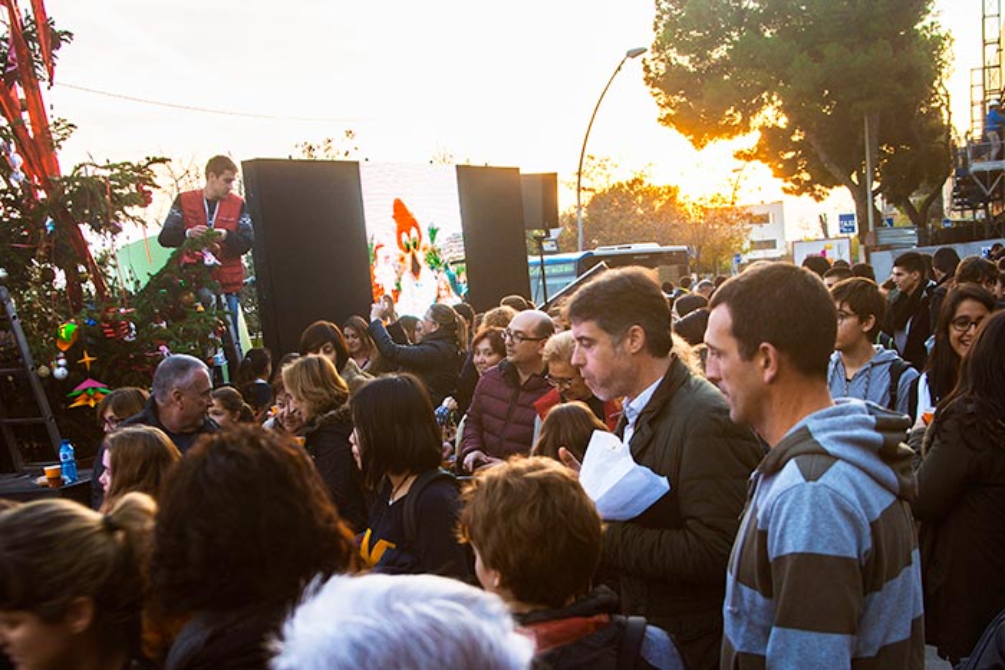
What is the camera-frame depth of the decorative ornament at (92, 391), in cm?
700.8
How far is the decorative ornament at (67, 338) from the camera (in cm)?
698.8
